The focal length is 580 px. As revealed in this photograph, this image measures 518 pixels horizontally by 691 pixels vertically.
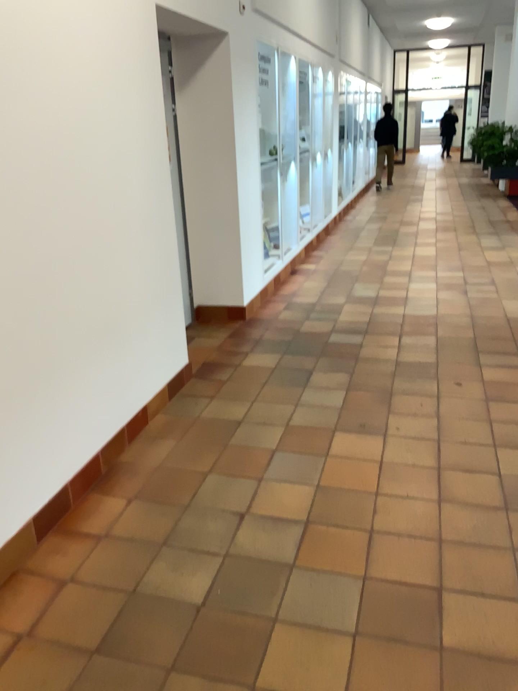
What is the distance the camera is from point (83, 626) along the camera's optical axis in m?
1.84

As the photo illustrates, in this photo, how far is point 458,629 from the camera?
1.77 m

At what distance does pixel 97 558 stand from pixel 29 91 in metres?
1.71

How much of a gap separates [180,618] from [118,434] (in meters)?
1.17

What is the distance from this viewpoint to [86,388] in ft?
8.32

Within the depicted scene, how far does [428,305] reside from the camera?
15.8 feet

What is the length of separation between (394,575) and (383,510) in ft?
1.17

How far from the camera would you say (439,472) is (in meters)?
2.55

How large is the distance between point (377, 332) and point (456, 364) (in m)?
0.77

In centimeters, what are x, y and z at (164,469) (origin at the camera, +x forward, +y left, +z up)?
(268, 43, -61)

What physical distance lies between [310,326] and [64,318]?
2.44 metres

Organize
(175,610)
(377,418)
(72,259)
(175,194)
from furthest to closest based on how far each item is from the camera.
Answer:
(175,194), (377,418), (72,259), (175,610)

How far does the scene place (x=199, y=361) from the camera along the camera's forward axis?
389 centimetres

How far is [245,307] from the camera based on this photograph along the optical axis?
4875mm

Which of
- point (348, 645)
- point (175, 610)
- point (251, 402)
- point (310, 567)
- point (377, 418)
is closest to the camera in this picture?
point (348, 645)

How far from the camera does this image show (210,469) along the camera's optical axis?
105 inches

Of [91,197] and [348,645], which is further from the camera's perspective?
[91,197]

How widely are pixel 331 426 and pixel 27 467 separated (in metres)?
1.50

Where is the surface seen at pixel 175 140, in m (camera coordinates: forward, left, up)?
(4.35, 0.62, 1.49)

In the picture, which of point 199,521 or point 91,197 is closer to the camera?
point 199,521

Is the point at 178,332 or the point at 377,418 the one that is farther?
the point at 178,332

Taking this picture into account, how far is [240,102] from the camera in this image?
4.22 m

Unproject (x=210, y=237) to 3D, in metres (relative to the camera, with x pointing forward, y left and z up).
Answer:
(4.59, 0.38, 0.80)
